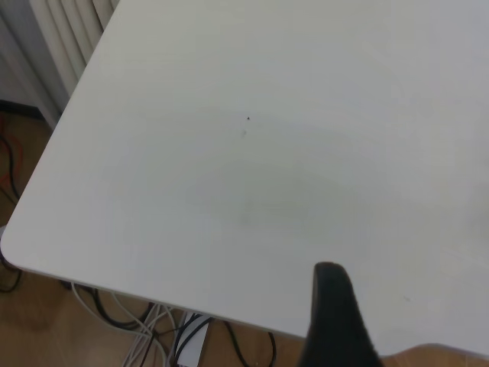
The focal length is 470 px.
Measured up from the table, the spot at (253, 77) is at 0.0 centimeters.
